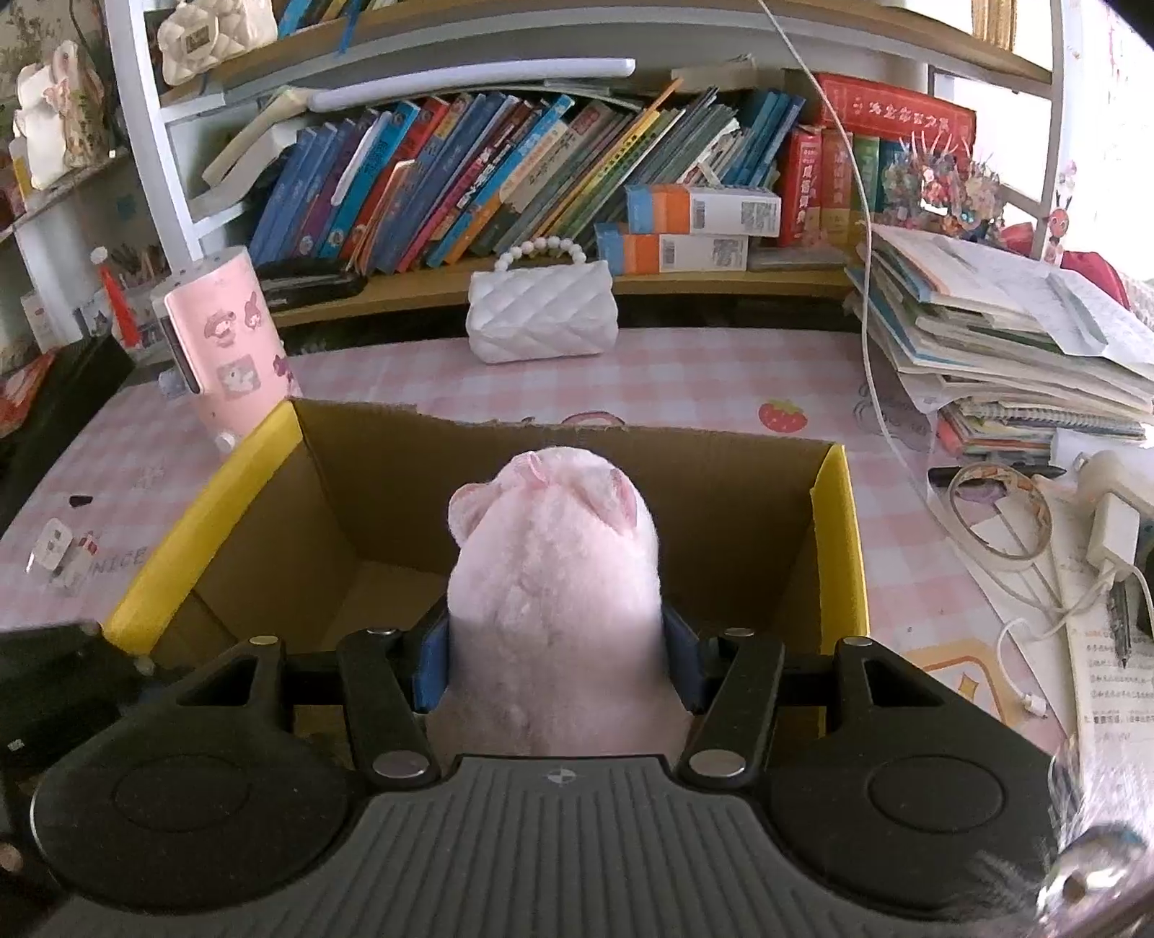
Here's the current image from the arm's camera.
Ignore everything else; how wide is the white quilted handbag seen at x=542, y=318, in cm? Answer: Around 12.0 cm.
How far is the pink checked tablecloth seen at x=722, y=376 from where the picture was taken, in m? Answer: Around 0.421 m.
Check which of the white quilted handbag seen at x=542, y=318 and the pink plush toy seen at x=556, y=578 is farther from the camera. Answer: The white quilted handbag.
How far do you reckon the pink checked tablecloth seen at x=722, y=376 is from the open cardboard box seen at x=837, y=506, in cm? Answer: Around 28.1 cm.
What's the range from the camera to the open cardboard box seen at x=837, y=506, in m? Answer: Around 0.159 m.
